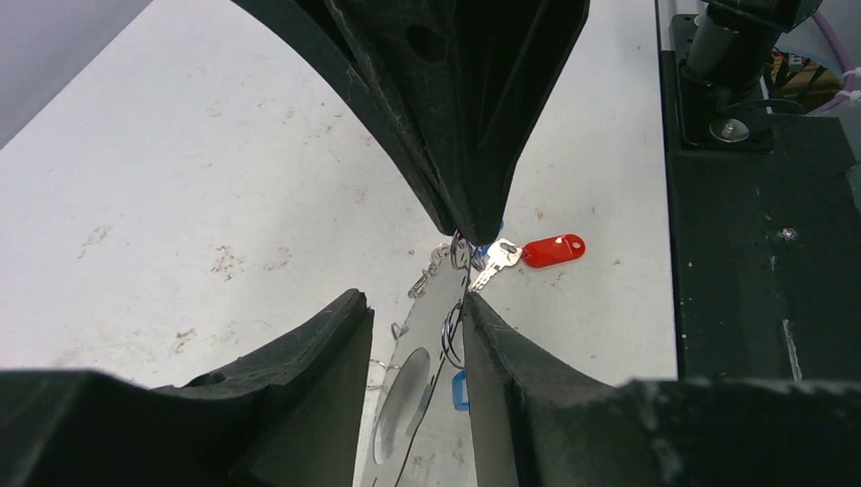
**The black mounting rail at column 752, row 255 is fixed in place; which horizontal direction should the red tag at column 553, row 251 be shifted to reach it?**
right

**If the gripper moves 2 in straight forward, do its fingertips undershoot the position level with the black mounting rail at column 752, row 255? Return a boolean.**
true

